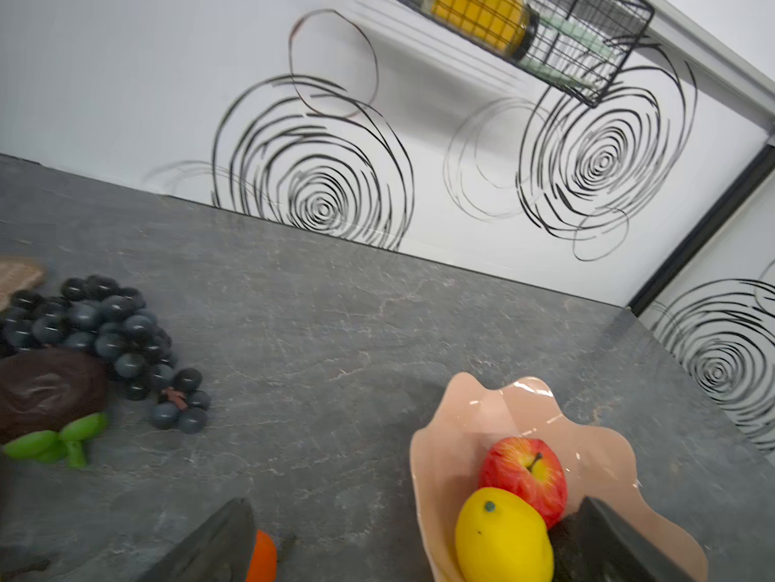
- Of the two upright gridlines in a rule-of-thirds overlay, which one, left or right, is closer to the red fruit located at 521,468?
- Right.
- If a push sent the red fruit located at 521,468 sliding away from the dark round fruit located at 163,418, which direction would it head from the camera's viewpoint, right or left?
- Right.
